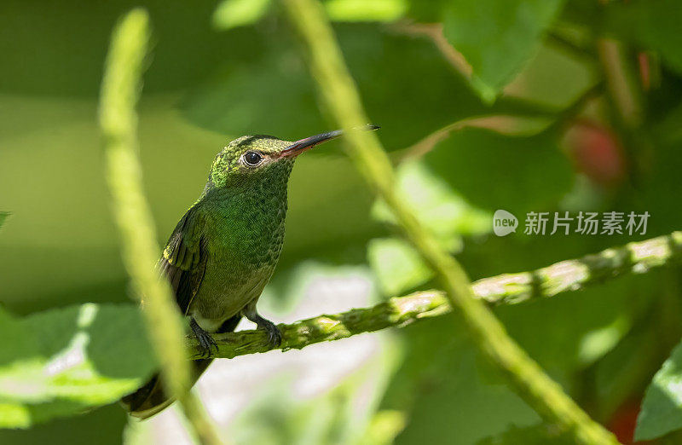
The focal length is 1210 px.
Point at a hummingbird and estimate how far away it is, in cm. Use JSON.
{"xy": [228, 248], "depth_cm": 30.4}
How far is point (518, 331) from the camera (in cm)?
36.2
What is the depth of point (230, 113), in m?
0.374
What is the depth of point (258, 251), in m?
0.302
